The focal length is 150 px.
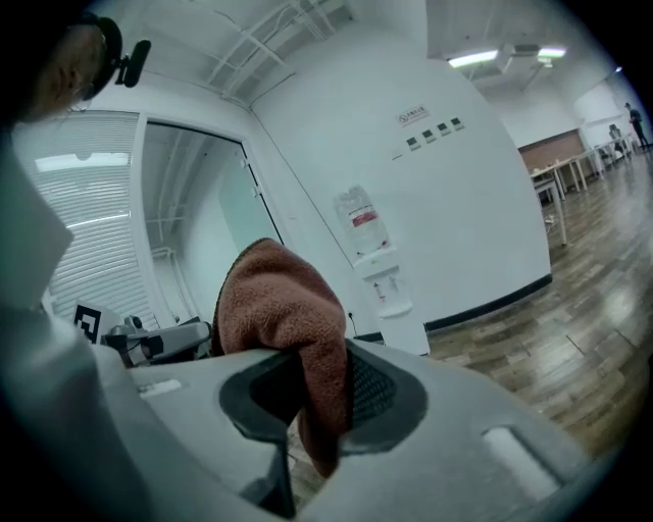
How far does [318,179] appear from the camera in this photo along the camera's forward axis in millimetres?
1223

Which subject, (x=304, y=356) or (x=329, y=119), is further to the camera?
(x=329, y=119)

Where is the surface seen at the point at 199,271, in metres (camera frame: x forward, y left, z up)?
(2.816, 2.796, -0.205)

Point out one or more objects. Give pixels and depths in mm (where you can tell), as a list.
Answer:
- cloth (281, 307)
- bottle (359, 223): 936 mm

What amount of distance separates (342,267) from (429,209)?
82.8 centimetres

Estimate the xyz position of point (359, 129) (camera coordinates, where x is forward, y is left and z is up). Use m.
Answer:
(0.968, -0.255, 1.032)

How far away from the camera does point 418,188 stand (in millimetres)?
928

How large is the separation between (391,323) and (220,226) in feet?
8.027

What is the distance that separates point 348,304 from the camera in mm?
1424

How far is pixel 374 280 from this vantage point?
0.977 m

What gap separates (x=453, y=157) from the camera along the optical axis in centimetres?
75.5

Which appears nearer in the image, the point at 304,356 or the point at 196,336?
the point at 304,356

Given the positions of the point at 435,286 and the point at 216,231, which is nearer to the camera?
the point at 435,286

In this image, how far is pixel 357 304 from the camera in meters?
1.381

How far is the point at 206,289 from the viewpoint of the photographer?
2823mm

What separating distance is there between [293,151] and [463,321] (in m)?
2.111

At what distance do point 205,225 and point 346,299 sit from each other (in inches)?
103.48

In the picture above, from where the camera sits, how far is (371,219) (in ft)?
3.066
